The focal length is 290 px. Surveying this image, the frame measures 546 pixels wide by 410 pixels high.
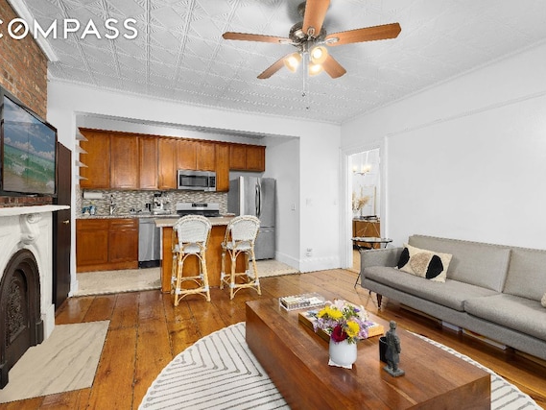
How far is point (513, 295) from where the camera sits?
104 inches

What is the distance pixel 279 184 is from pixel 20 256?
4.49m

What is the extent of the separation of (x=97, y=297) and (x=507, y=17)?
17.2 ft

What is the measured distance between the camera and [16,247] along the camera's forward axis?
2.10 m

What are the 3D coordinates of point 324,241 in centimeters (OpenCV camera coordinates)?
(98, 69, 543)

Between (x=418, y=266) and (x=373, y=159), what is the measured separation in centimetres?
578

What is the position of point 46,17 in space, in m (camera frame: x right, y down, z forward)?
(-1.92, -1.59, 2.44)

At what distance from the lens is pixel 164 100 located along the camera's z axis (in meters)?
4.26

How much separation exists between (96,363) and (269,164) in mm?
5010

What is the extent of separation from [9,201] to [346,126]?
488 centimetres

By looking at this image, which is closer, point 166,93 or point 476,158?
point 476,158

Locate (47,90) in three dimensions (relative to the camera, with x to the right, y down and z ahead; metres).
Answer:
(-2.78, -1.41, 3.55)

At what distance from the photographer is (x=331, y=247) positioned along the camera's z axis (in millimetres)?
5490

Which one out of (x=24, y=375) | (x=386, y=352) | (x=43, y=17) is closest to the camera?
(x=386, y=352)

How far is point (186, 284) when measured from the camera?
4.03 m

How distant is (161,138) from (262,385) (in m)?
5.07

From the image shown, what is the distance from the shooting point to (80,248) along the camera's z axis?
491 cm

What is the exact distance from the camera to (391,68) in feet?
10.9

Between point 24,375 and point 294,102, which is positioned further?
point 294,102

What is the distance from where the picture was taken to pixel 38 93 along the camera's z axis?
9.99 ft

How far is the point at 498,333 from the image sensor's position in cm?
226

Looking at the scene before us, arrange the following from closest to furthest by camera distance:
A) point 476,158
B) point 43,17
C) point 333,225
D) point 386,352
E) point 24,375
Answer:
point 386,352, point 24,375, point 43,17, point 476,158, point 333,225

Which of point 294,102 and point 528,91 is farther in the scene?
point 294,102
